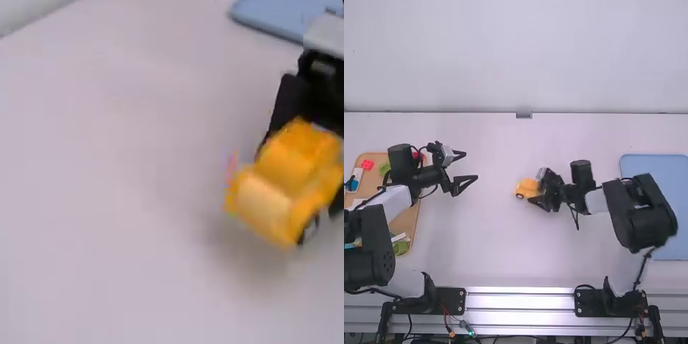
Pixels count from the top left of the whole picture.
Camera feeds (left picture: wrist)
From the hand's current position, the taxi at <289, 176> is to the right.
Depth-wise, along the approach, the taxi at <289, 176> lies in front of the fingers by 0.142 m.
